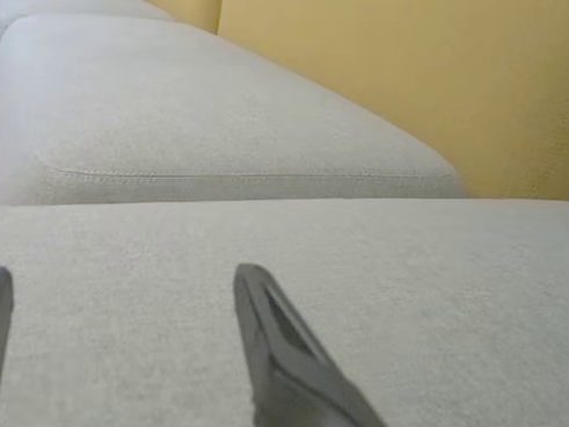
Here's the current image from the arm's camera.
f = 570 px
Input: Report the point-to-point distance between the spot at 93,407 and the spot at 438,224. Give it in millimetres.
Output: 329
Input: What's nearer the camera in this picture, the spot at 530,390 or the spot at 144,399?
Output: spot at 144,399
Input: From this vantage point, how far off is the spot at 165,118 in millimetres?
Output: 664
